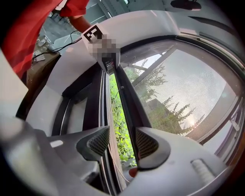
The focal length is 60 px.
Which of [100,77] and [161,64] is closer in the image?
[100,77]

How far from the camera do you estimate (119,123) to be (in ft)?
1.68

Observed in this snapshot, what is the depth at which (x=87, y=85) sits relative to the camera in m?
0.53

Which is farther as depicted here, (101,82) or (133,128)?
(101,82)

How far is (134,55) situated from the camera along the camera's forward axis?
0.40 metres

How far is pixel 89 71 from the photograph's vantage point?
1.434 feet

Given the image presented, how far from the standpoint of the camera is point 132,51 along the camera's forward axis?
0.36 metres

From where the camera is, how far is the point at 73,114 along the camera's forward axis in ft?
1.86

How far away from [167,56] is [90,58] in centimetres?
69.3

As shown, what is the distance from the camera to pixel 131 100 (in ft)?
0.39

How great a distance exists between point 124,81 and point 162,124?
379mm

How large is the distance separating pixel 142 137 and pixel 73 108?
2.772 ft

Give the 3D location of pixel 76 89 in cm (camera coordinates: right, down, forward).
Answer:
(-49.0, -9.3, 53.2)

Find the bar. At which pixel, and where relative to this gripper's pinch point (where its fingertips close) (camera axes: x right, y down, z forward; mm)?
(128, 103), offset (20, -41, 12)

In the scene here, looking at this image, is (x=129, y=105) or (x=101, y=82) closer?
(x=129, y=105)

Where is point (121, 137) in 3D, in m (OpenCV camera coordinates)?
(0.000, 0.320, 0.422)

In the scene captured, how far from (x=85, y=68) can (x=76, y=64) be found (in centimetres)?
8.7

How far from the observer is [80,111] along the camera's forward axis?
65.8 centimetres
